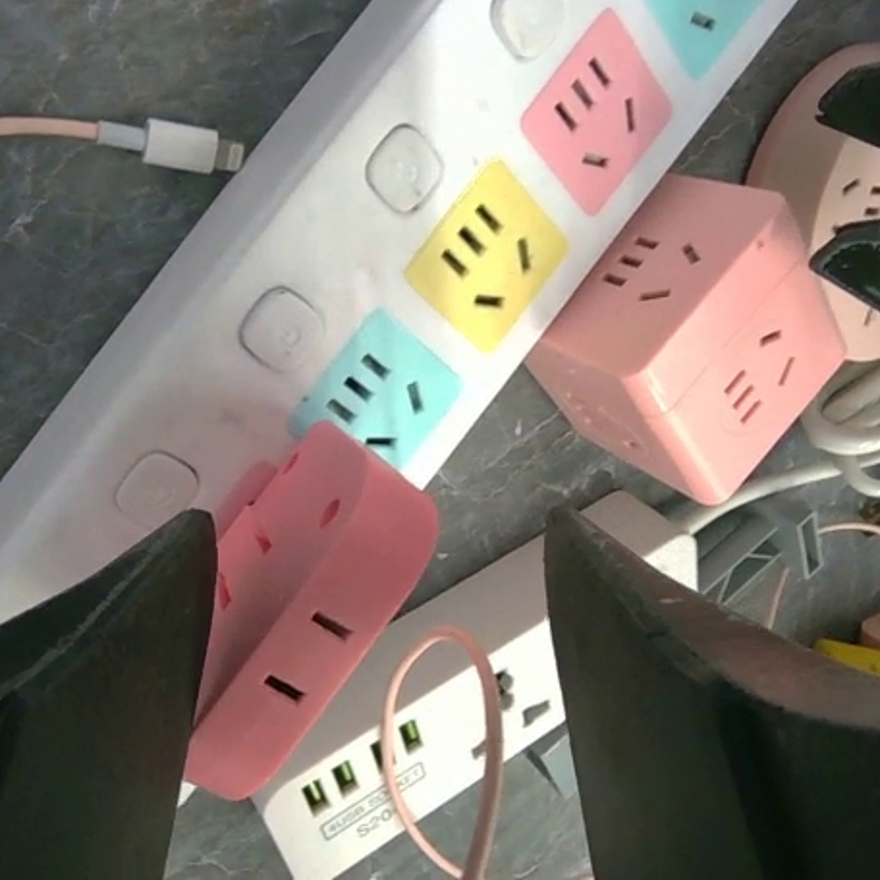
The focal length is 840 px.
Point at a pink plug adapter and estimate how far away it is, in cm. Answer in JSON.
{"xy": [684, 359], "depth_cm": 19.3}
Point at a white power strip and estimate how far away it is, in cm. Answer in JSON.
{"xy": [325, 803], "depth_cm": 23.1}
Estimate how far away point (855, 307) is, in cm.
27.1
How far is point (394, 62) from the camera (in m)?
0.163
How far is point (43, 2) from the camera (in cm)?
15.6
